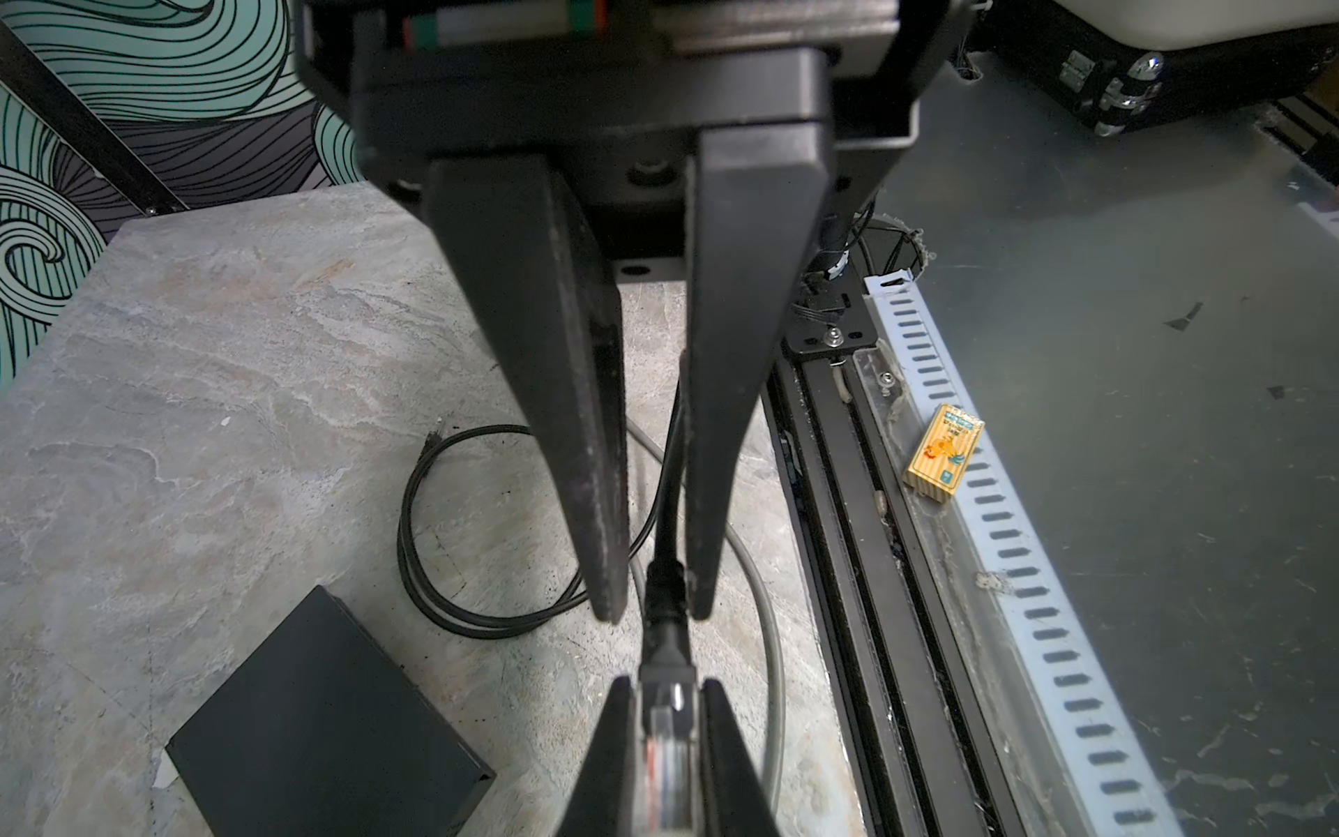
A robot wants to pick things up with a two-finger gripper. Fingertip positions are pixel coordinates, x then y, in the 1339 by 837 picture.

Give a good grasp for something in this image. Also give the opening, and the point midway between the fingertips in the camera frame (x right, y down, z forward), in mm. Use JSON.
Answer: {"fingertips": [[901, 437], [978, 478]], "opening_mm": 52, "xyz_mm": [190, 17, 318]}

